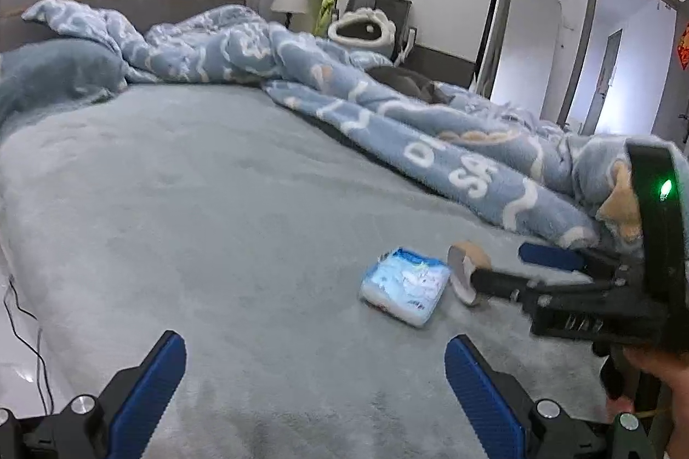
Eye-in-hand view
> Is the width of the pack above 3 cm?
yep
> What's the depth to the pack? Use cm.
The pack sits about 25.0 cm away.
